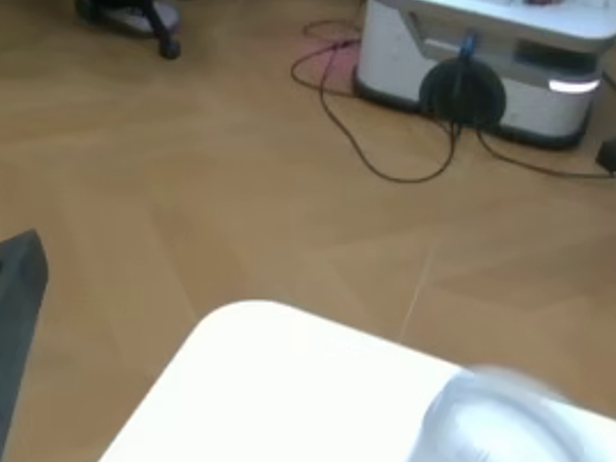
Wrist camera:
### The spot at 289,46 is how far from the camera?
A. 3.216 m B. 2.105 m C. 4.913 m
B. 2.105 m

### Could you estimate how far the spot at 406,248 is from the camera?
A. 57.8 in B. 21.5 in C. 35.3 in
A. 57.8 in

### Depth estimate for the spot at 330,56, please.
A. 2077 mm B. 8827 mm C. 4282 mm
A. 2077 mm

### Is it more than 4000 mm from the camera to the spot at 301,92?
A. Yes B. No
B. No

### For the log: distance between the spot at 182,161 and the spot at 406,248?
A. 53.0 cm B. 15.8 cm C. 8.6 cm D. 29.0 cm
A. 53.0 cm

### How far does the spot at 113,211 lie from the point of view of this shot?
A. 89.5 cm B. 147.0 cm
B. 147.0 cm

